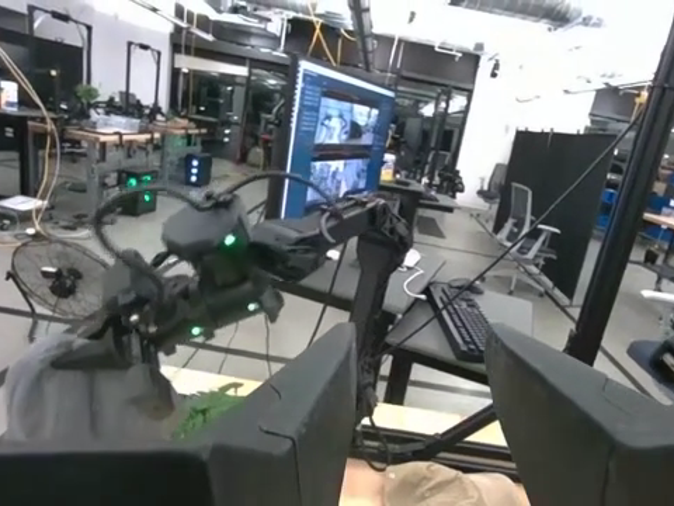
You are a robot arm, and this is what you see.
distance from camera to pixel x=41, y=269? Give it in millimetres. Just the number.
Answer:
2454
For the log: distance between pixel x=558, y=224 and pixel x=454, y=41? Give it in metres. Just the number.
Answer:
2.504
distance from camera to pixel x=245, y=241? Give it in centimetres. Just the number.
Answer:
43.0
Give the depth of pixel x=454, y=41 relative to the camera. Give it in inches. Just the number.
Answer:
210.4
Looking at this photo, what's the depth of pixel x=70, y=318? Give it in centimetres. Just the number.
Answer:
260.4
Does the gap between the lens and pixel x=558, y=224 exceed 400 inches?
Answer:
No.
